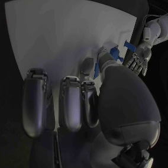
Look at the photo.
The board at 58,29 is how far from the camera? Roughly is fine. Spell it out.
Answer: Eight centimetres
The point at 88,23 is how far from the camera? Roughly is fine. Spell it out.
Answer: Ten centimetres
The point at 136,27 is how far from the camera? Roughly is fine. Spell it out.
Answer: Thirty-one centimetres
The point at 41,27 is how far from the camera? Roughly is fine. Spell it out.
Answer: Seven centimetres
The point at 48,19 is how far from the camera? Roughly is fine. Spell it out.
Answer: Seven centimetres
The point at 122,50 is how far from the camera? Roughly is fine. Spell it out.
Answer: Twenty-seven centimetres
